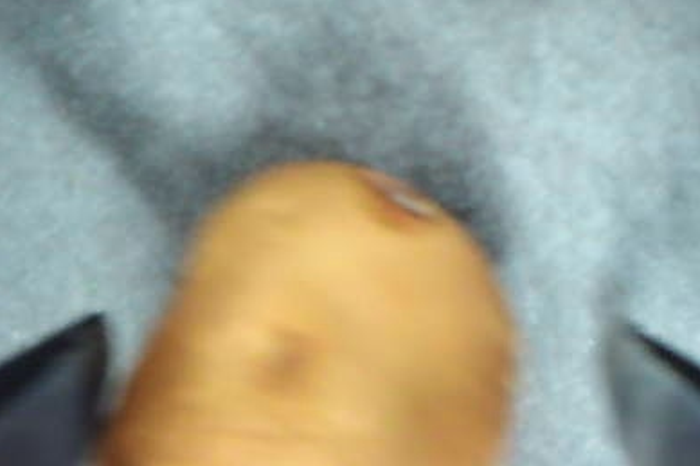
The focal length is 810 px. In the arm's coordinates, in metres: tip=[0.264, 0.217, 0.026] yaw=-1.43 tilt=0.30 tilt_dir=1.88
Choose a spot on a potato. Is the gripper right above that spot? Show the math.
Potato: at (310, 376)
Going straight down, the gripper lands at: (369, 333)
Gap right in the image ≈ 0.000 m
Gap up in the image ≈ 0.012 m (measured in the arm's xy plane; from this camera angle, the point appears below the landing spot)
Image right, in the arm's axes = (cos(yaw), sin(yaw)) = (cos(-1.43), sin(-1.43)) = (0.140, -0.990)
Image up, in the arm's axes = (-sin(yaw), cos(yaw)) = (0.990, 0.140)
Move = gap right · image right + gap up · image up = 0.000 · (0.140, -0.990) + 0.012 · (0.990, 0.140) = (0.012, 0.002) m
Goal = tip + move = (0.264, 0.217) + (0.012, 0.002) = (0.276, 0.219) m
Distance to move = √(0.012² + 0.002²) = 0.012 m
Lined up (within 0.02 m)? 0.012 < 0.02, so yes
